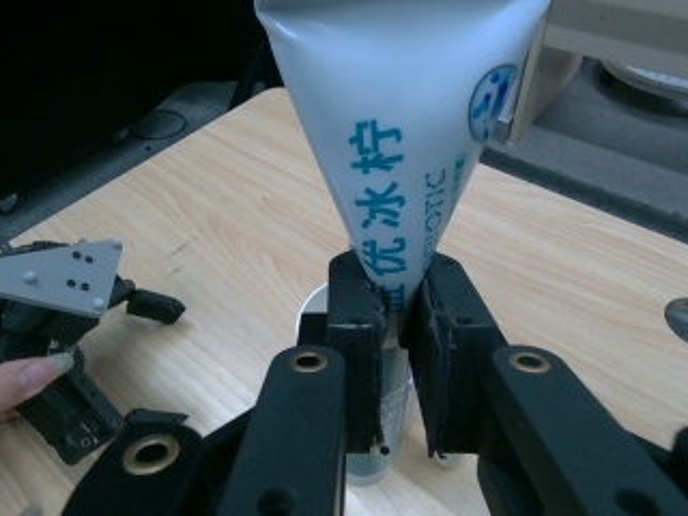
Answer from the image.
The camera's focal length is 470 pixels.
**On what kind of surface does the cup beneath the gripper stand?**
A light wooden tabletop

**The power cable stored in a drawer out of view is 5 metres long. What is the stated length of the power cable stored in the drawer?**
5 metres

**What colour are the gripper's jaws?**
The gripper's jaws are black.

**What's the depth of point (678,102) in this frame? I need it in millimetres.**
1679 mm.

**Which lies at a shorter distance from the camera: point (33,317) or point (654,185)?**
Point (33,317).

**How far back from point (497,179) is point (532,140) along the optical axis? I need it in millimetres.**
1072 mm.

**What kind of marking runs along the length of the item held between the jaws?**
Printed Chinese characters

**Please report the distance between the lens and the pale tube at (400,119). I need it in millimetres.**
61 mm.

